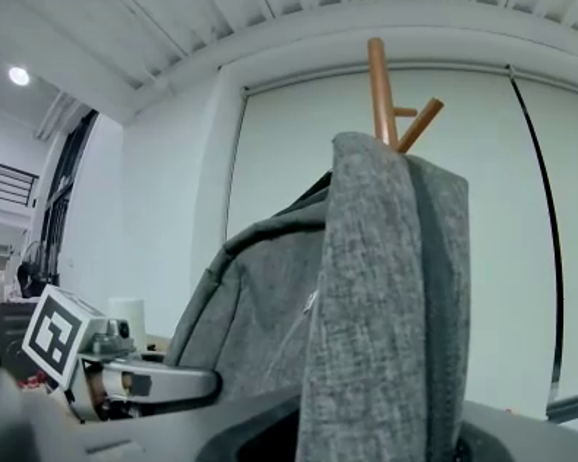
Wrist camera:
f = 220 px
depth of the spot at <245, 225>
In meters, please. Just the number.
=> 1.271
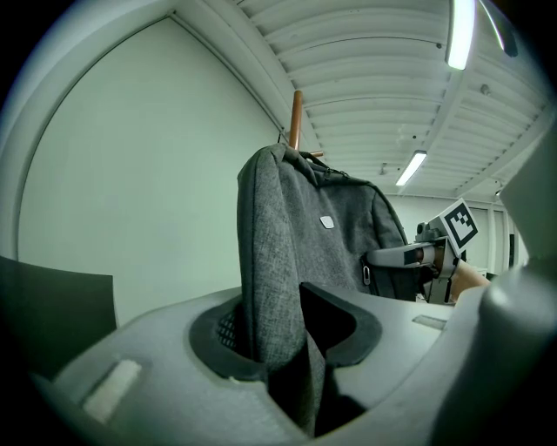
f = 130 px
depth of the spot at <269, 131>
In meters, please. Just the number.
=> 1.343
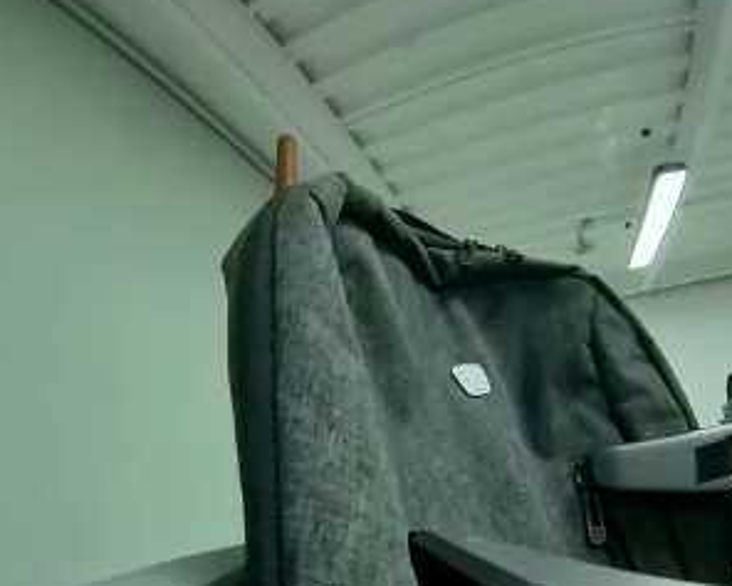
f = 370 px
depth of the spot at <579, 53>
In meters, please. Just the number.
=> 1.567
